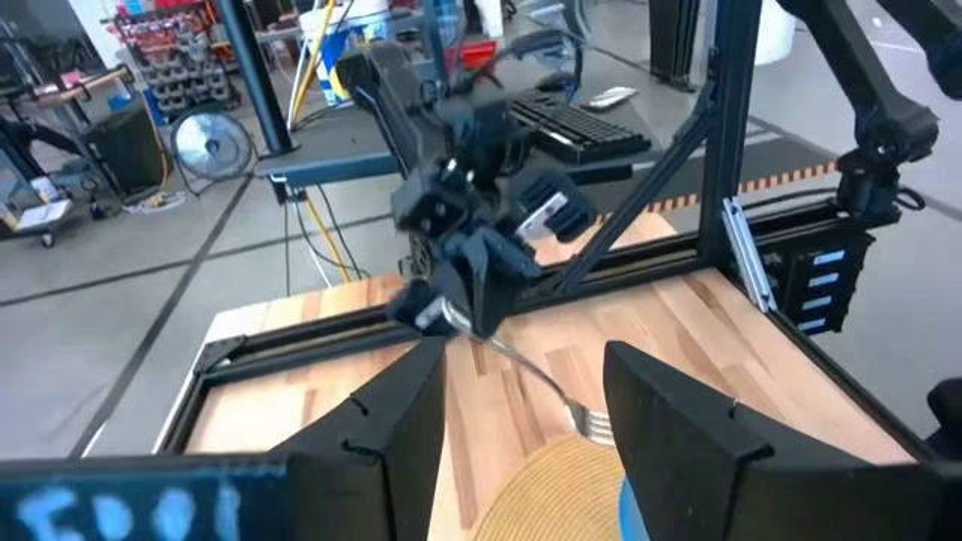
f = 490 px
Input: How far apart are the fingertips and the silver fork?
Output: roughly 43.4 cm
